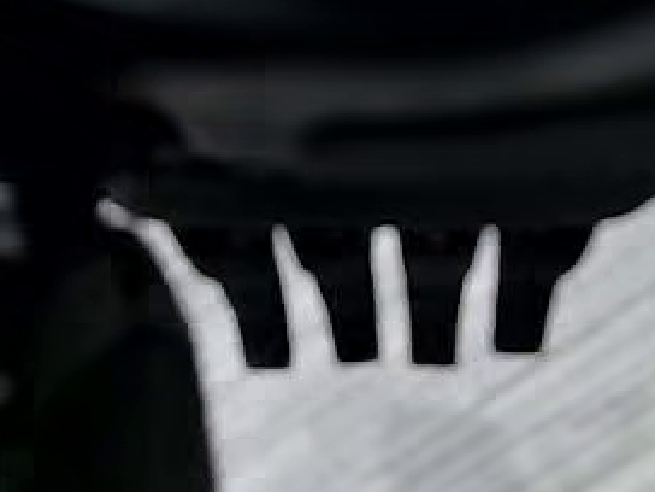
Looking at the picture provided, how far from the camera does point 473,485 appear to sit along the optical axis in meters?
0.568

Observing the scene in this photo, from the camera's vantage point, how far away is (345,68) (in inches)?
2.23

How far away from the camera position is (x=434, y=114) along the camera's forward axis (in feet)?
0.195

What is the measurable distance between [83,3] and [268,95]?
0.013 m

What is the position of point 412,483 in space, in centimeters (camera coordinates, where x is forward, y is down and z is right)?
(57.9, 19.7, 7.0)

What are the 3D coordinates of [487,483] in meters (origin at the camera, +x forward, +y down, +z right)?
(0.566, 0.194, 0.131)

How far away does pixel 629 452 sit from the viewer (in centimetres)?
54.8

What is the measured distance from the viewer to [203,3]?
0.054 meters

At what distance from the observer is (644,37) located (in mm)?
53

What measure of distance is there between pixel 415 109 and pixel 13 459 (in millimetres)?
51

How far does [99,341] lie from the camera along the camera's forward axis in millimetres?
81

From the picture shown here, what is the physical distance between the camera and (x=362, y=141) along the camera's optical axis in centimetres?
6.4

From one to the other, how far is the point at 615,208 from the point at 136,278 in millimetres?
53

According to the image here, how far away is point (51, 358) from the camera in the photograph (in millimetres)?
75

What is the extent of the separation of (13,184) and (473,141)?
38mm

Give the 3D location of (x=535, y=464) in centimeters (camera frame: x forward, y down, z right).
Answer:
(56.1, 17.7, 17.0)

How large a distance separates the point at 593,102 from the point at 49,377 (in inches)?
2.24
